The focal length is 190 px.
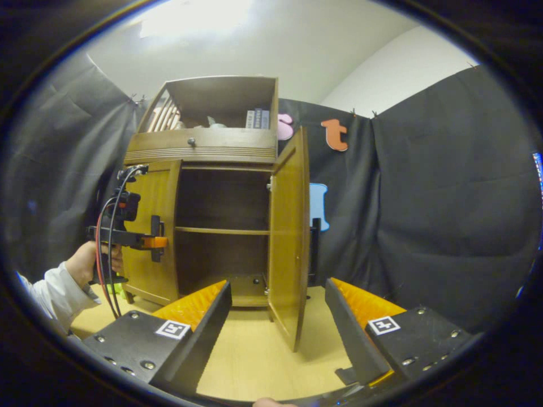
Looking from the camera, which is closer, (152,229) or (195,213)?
(152,229)

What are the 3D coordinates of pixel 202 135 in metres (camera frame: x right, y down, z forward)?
(-0.241, -0.268, 0.564)

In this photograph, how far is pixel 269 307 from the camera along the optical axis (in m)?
0.532

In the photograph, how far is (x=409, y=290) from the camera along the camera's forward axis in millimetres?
691

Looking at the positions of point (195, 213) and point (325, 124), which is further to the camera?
point (325, 124)

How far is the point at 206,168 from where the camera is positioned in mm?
560

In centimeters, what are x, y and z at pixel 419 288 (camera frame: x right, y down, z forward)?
(80.1, 51.8, 62.9)

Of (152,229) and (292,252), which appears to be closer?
(292,252)

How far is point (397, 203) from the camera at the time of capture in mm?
917

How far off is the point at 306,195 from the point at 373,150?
115.4cm

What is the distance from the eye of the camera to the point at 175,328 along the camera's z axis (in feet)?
0.206

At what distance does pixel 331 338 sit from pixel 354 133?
137.8 cm

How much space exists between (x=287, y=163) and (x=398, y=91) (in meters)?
1.465

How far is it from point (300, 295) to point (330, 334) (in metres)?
0.409

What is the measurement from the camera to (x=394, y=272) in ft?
2.749

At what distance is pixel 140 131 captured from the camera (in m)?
0.553

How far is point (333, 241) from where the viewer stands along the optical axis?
39.16 inches
